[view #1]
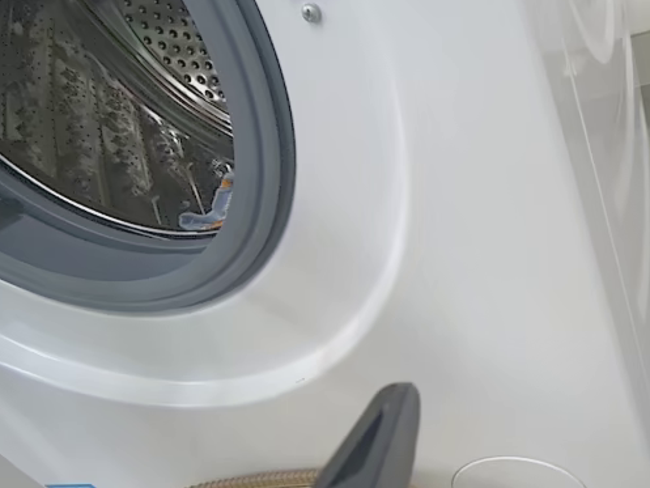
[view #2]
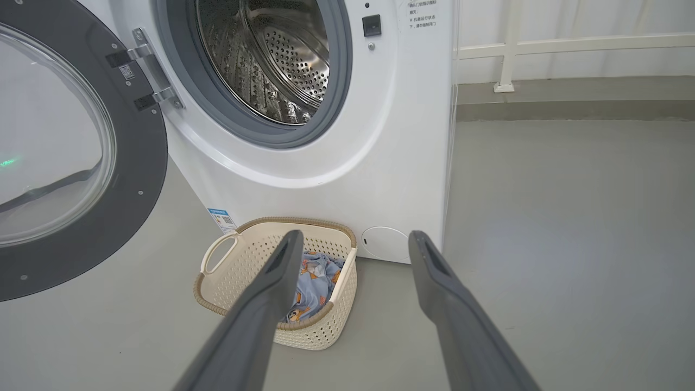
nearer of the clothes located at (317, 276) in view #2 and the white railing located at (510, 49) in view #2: The clothes.
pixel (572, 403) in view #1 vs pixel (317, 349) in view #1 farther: Pixel (317, 349) in view #1.
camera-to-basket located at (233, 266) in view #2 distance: 21.8 inches.
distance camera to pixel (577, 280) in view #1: 12.4 inches.
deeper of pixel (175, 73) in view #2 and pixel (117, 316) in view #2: Pixel (117, 316) in view #2.
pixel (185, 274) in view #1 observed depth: 17.6 inches.
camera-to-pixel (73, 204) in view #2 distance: 15.8 inches.
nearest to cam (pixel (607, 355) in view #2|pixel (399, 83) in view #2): Pixel (399, 83) in view #2.
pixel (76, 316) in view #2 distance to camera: 25.3 inches.
